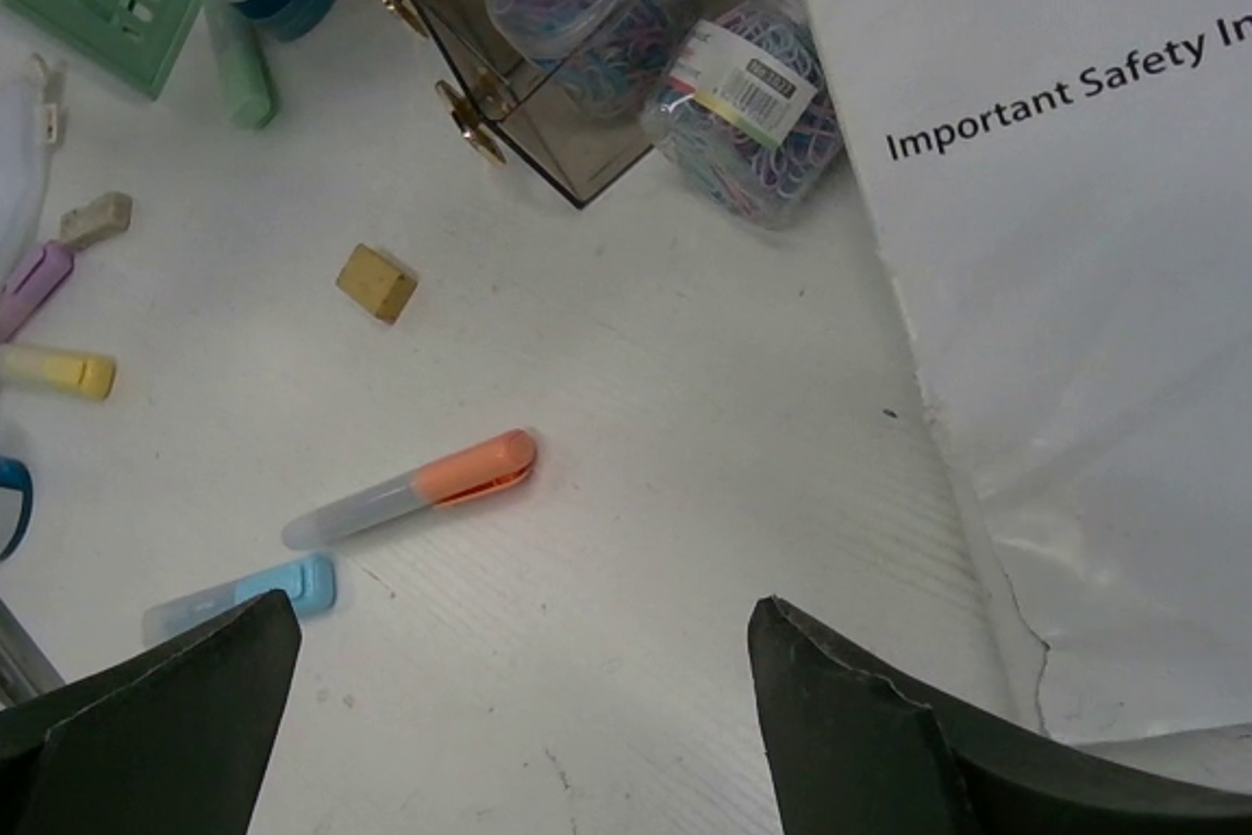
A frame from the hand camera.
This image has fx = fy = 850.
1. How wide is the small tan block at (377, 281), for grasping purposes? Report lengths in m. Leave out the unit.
0.022
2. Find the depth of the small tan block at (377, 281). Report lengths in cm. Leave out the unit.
36.4
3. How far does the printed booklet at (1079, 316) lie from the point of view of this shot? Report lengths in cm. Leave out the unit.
21.6
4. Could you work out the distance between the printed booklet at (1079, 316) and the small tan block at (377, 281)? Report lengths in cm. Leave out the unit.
26.2
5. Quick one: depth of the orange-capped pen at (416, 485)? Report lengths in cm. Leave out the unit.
32.6
